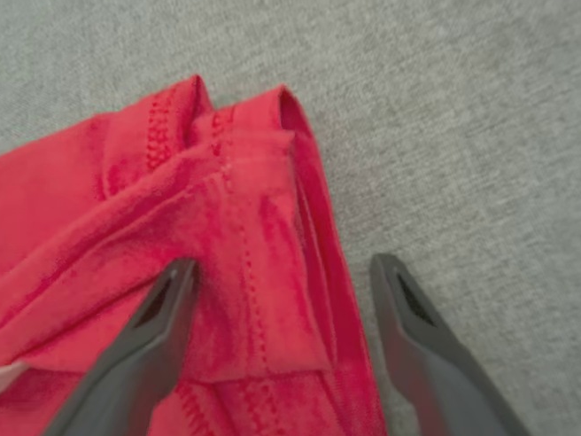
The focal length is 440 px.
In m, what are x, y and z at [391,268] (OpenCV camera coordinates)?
(0.021, 0.011, 0.093)

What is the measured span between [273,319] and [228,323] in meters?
0.01

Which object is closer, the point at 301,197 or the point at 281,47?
the point at 301,197

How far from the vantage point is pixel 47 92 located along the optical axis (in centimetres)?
14.5

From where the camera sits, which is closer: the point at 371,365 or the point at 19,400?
the point at 371,365

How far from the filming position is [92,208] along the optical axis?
0.11 m

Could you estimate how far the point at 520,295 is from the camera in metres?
0.09

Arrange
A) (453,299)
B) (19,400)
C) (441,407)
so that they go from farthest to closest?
1. (19,400)
2. (453,299)
3. (441,407)

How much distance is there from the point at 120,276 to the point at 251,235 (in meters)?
0.04

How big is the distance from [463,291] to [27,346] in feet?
0.35

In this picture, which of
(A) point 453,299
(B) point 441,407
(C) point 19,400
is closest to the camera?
(B) point 441,407

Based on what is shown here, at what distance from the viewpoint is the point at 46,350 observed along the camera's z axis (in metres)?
0.11

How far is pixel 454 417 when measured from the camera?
6.7 cm

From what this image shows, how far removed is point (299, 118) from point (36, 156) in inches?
3.08

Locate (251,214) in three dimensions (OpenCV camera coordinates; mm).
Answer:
(-9, -1, 97)

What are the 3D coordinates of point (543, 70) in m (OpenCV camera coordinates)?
(0.054, -0.032, 0.097)

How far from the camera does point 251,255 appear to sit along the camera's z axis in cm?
9.6

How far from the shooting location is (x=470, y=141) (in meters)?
0.10

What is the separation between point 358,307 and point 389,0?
3.04 inches

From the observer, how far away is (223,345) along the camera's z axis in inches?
3.80

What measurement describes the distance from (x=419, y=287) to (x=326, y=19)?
7.4cm

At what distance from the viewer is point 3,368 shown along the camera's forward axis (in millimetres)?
105

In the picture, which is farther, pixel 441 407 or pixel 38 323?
pixel 38 323
